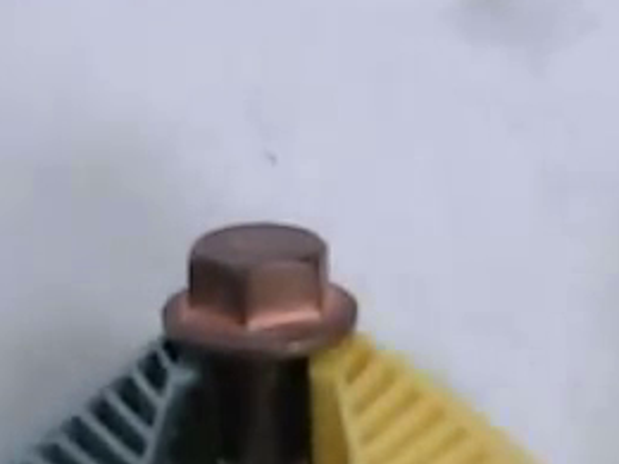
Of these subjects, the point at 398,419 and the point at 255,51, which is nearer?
the point at 398,419

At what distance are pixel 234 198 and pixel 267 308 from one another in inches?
1.57

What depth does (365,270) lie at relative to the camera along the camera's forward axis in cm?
15.2

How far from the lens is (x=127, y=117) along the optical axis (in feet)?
0.495

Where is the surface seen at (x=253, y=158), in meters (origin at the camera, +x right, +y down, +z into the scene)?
(-0.008, -0.011, 0.152)

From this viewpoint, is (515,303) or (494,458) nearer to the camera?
(494,458)

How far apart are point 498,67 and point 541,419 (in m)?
0.051

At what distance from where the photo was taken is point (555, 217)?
0.515 feet

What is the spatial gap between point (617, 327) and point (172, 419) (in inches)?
2.98

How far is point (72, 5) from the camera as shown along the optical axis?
152mm

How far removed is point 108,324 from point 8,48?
0.136ft

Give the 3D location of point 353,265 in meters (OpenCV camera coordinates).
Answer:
(0.006, 0.005, 0.152)

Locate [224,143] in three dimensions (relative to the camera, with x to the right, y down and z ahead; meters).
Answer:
(-0.012, -0.013, 0.152)

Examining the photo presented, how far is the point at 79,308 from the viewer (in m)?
0.147

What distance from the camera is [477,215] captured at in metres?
0.155

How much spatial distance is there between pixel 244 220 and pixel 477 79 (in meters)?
0.041

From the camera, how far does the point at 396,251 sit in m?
0.153

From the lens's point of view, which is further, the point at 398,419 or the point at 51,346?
the point at 51,346

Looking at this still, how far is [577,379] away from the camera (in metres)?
0.154

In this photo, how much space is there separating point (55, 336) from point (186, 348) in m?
0.037

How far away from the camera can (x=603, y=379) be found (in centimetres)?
15.5
